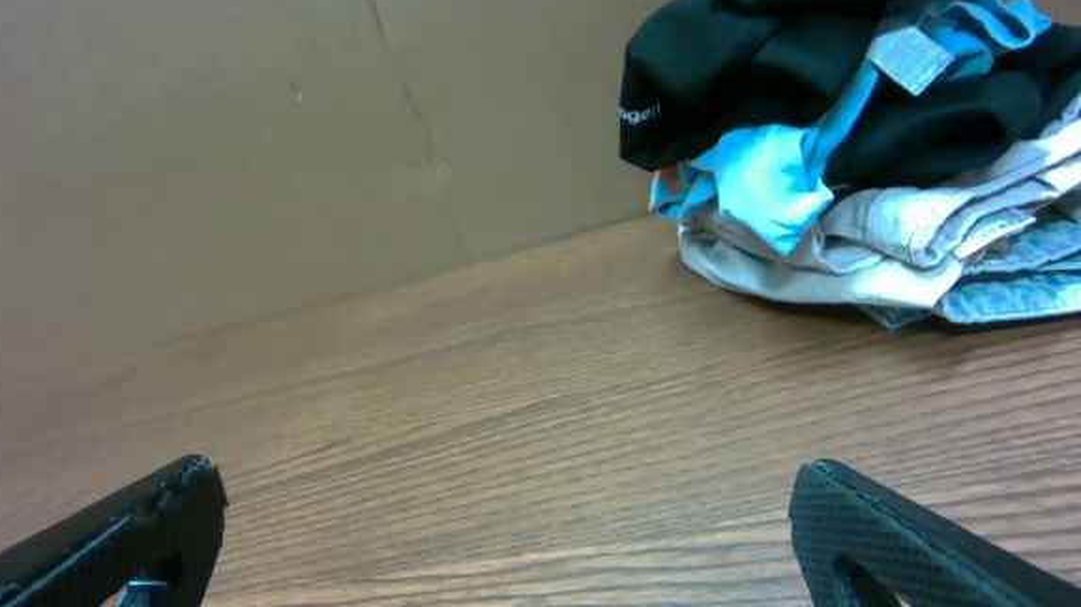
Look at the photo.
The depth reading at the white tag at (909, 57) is 35cm.
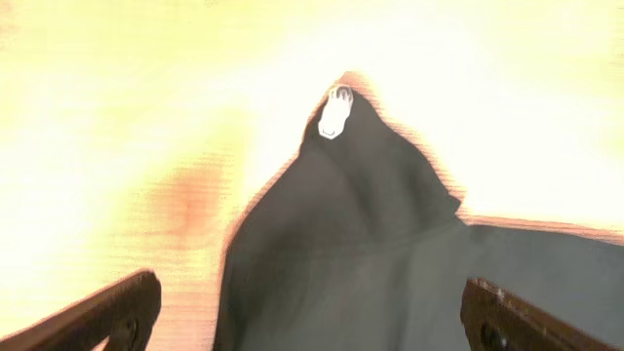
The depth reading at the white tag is 26cm.
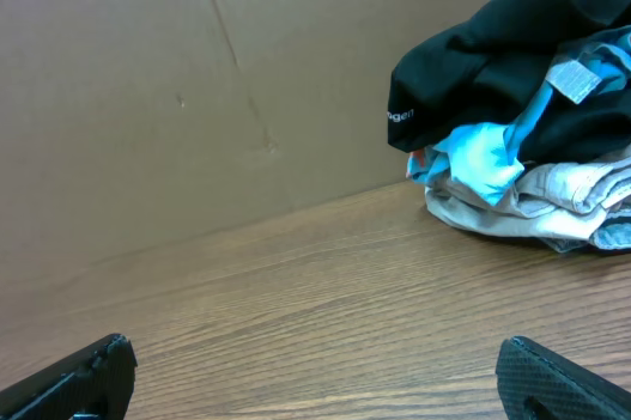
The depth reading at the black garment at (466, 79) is 35cm.
